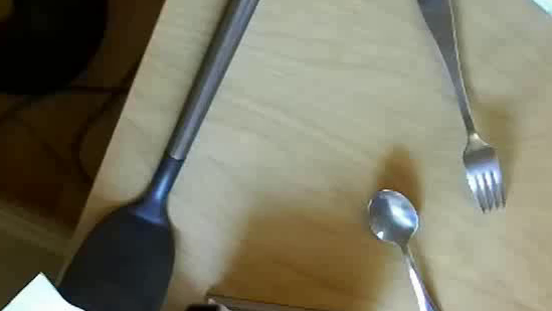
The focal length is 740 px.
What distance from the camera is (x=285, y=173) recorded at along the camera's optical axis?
638mm

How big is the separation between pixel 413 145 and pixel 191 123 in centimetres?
18.5

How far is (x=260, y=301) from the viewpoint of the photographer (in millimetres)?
693

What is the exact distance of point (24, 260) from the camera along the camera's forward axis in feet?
4.519

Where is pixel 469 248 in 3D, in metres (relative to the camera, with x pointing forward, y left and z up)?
(0.654, -0.173, -0.083)

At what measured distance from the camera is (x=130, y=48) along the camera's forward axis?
137.2 centimetres

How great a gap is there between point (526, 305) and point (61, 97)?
3.317 feet

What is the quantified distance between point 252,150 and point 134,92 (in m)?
0.109

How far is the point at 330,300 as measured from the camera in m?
0.686

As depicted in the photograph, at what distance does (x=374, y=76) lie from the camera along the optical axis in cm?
60.1

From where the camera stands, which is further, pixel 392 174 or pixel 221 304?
pixel 221 304

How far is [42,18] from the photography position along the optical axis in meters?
1.308

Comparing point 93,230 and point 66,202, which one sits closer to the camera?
point 93,230

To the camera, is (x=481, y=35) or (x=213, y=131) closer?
(x=481, y=35)

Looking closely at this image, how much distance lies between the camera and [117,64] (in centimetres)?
138.6

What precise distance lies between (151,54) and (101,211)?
153mm

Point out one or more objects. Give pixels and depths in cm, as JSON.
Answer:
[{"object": "spatula", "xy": [130, 262], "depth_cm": 64.8}, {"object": "fork", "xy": [462, 91], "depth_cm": 59.6}, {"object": "spoon", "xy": [401, 236], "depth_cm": 64.0}]

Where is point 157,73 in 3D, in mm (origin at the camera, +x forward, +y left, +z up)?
(609, 96, 65)
